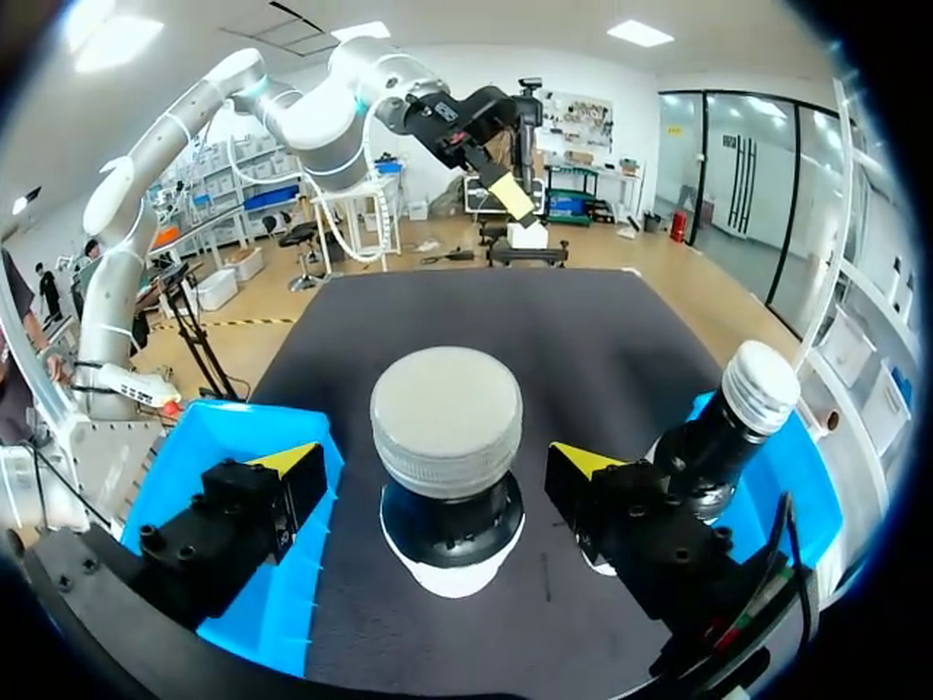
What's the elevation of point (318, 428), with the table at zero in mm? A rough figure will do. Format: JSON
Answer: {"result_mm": 69}
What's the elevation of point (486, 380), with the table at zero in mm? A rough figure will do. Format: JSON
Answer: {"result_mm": 200}
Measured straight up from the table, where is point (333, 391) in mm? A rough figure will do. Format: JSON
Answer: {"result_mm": 0}
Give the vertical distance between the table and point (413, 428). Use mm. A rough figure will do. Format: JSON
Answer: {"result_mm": 198}
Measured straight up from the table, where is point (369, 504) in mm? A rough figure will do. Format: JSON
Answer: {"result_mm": 0}
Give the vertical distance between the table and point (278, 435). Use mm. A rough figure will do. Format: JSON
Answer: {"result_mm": 44}
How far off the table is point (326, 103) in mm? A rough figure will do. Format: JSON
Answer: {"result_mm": 325}
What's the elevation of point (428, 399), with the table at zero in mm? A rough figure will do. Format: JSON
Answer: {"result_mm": 199}
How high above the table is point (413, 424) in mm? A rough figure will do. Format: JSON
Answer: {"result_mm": 198}
